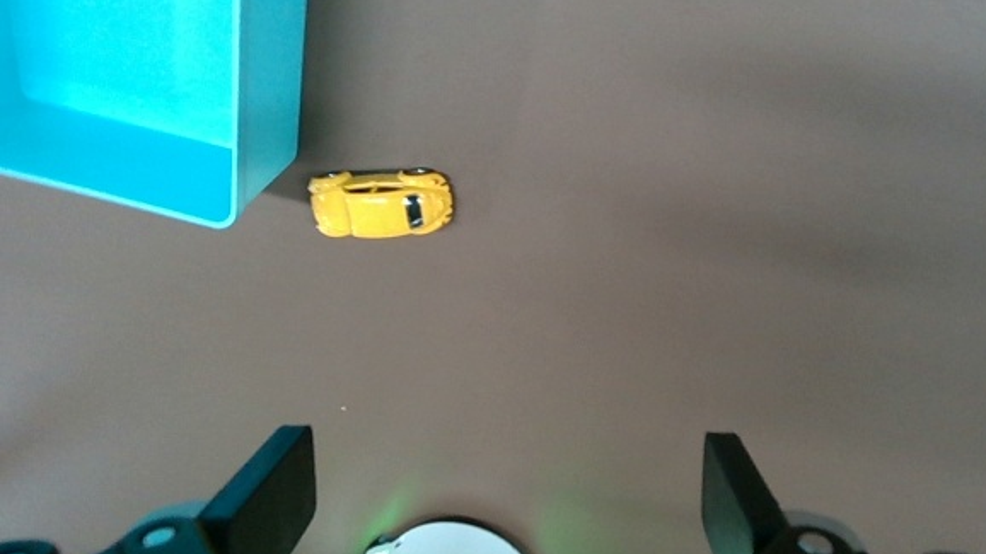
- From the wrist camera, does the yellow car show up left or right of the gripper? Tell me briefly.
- My answer: left.
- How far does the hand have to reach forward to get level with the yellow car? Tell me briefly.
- Still 0.314 m.
